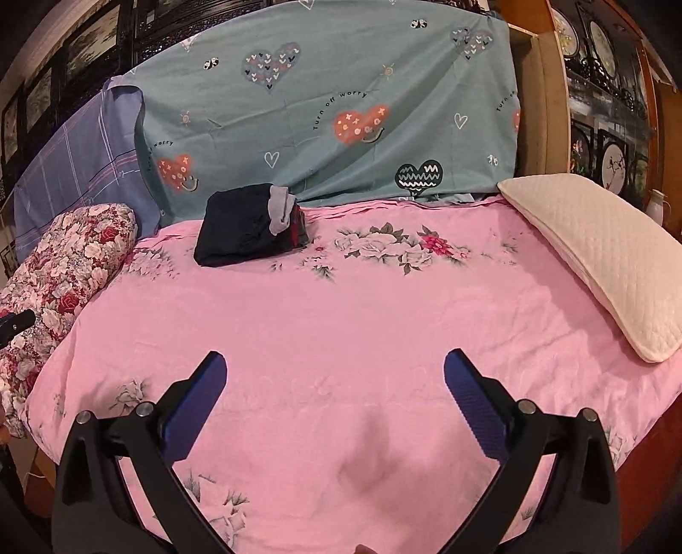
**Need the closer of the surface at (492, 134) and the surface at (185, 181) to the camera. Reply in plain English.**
Between the surface at (492, 134) and the surface at (185, 181), the lens is nearest to the surface at (492, 134).

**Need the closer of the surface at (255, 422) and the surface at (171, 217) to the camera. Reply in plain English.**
Between the surface at (255, 422) and the surface at (171, 217), the lens is nearest to the surface at (255, 422).

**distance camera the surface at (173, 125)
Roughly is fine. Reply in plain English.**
Looking through the camera, the surface at (173, 125) is about 59 centimetres away.

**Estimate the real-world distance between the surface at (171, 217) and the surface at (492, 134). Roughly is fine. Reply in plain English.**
The actual distance between the surface at (171, 217) and the surface at (492, 134) is close to 110 centimetres.

